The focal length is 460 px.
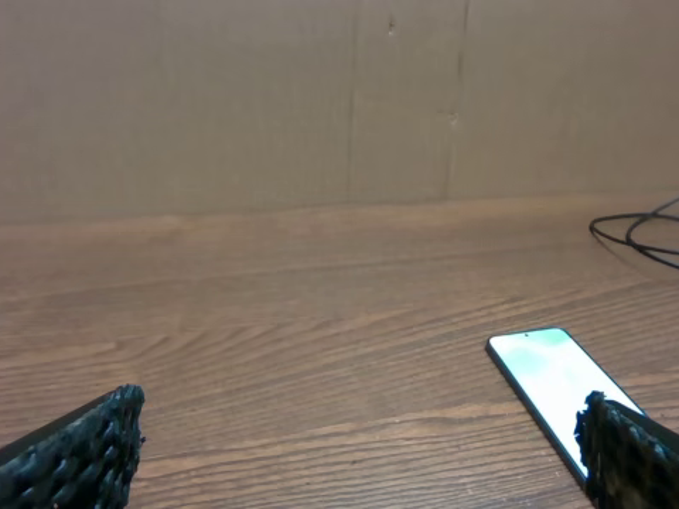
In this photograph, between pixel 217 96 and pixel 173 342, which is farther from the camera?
pixel 217 96

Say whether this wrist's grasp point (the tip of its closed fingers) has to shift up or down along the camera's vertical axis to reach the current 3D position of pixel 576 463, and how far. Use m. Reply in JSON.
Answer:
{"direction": "down", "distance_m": 0.096}

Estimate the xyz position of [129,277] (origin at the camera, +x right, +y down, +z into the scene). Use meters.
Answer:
(-0.204, 0.023, 0.461)

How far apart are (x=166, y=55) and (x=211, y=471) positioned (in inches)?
17.26

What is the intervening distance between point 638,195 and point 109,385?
759 millimetres

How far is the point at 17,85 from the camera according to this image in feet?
1.65

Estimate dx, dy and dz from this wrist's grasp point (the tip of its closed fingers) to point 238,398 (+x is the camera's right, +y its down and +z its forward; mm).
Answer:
(-76, 67, 232)

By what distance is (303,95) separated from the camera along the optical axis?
565 millimetres

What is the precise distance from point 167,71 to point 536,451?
517mm

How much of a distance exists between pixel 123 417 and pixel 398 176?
577 mm

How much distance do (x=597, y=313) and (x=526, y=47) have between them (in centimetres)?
37.4

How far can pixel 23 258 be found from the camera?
489 mm

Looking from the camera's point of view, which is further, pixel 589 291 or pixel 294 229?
pixel 294 229

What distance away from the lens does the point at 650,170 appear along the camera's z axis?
2.374 ft

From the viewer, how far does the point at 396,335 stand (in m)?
0.39

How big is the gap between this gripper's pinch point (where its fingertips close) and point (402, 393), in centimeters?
24.8

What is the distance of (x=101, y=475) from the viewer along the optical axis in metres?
0.09

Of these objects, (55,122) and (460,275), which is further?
(55,122)

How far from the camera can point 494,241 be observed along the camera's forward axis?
0.55m

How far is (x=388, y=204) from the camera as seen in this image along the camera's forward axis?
0.64m

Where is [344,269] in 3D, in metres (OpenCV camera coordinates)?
(0.006, 0.016, 0.483)

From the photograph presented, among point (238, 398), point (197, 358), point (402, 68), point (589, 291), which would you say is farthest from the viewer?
point (402, 68)

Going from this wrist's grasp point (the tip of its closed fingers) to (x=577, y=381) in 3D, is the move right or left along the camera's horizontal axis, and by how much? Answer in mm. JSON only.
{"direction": "right", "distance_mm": 175}

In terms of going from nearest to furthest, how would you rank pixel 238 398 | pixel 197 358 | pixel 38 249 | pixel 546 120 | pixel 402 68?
pixel 238 398
pixel 197 358
pixel 38 249
pixel 402 68
pixel 546 120

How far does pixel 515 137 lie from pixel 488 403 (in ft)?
1.48

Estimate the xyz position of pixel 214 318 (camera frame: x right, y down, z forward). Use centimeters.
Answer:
(-10.8, 5.6, 40.6)

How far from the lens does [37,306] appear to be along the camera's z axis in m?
0.41
